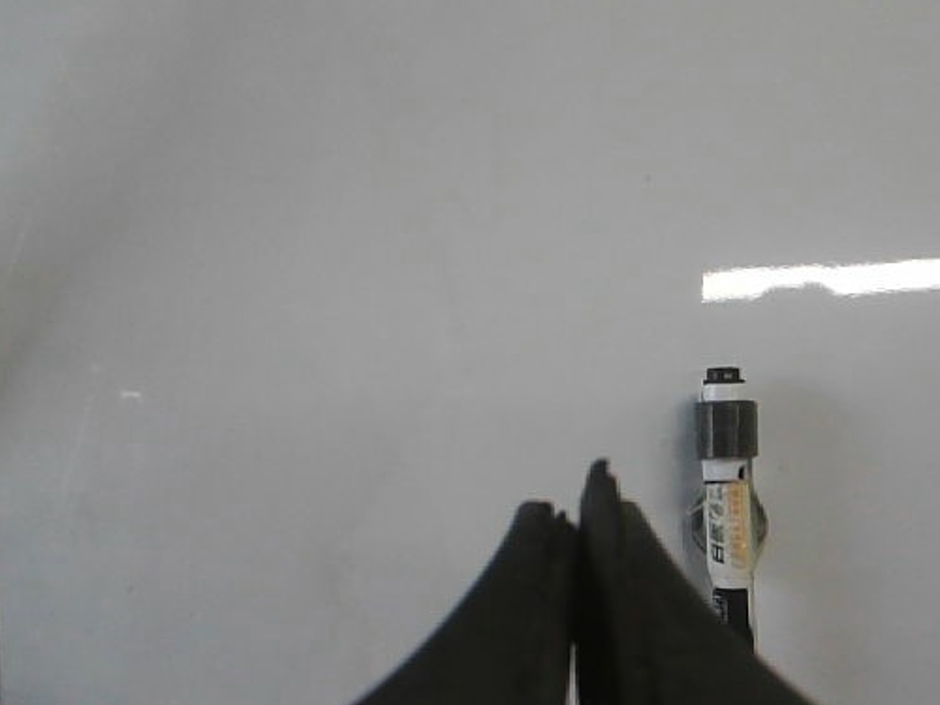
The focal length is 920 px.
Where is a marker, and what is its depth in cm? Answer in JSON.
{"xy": [728, 525], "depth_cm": 33.8}
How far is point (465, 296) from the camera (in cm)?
37.5
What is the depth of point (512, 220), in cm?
37.6
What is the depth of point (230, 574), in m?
0.38
